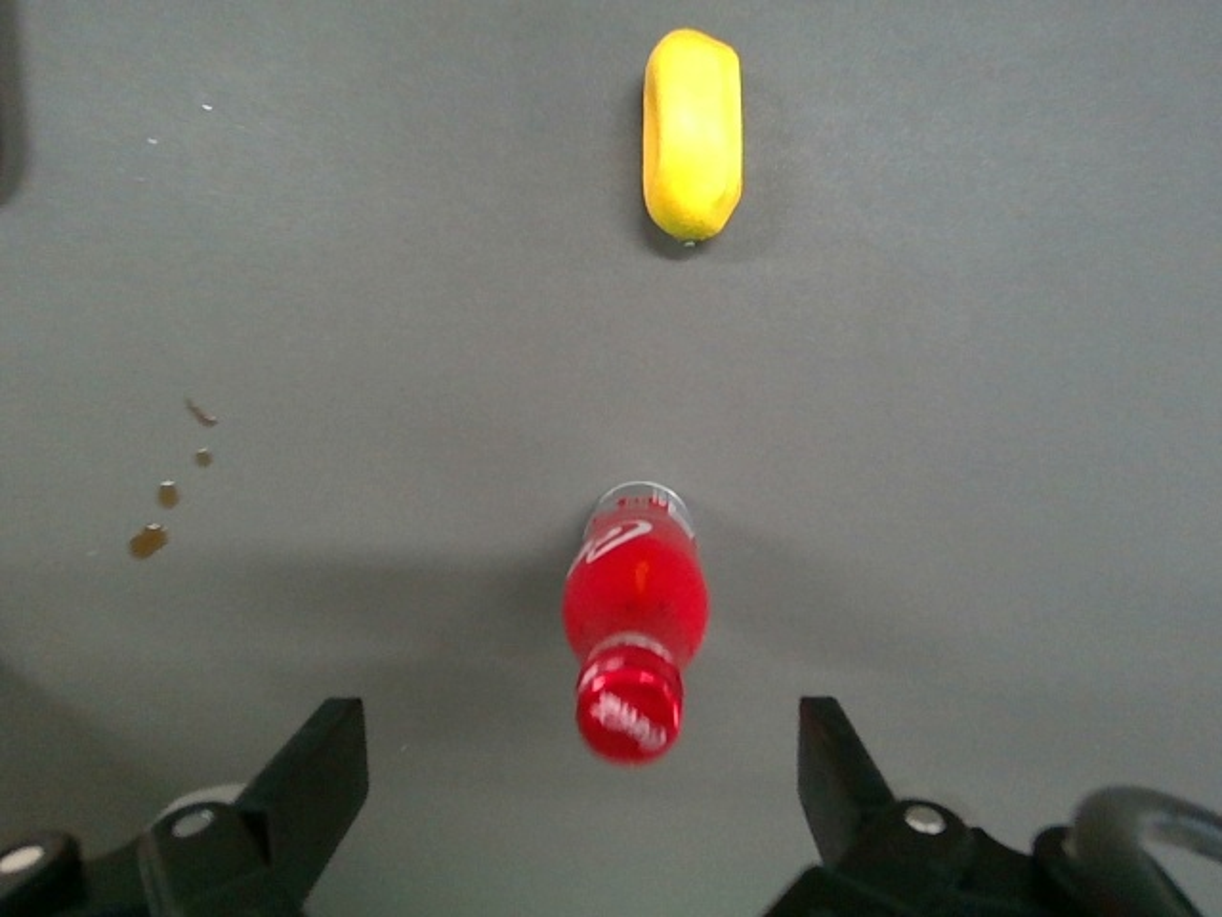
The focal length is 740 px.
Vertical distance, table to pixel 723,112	4 centimeters
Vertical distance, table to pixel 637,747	19 centimeters
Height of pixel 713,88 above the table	4 centimeters
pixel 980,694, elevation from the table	0 centimeters
